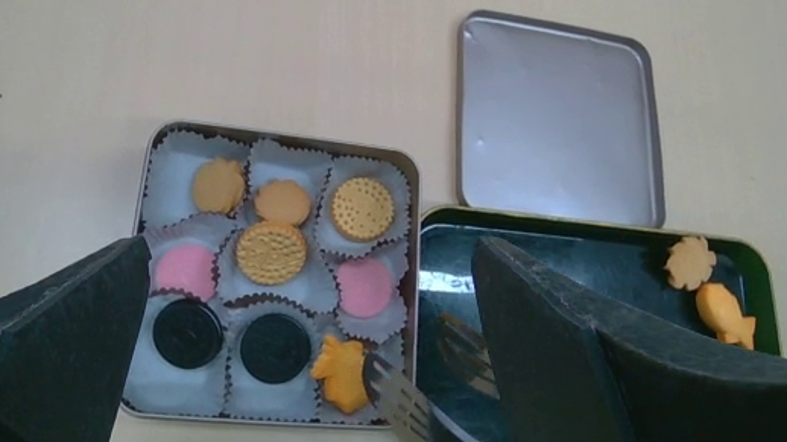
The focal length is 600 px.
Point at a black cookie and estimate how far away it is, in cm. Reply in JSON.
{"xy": [274, 350], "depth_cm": 39.1}
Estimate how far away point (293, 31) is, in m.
0.47
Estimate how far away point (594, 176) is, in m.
0.49
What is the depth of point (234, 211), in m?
0.40
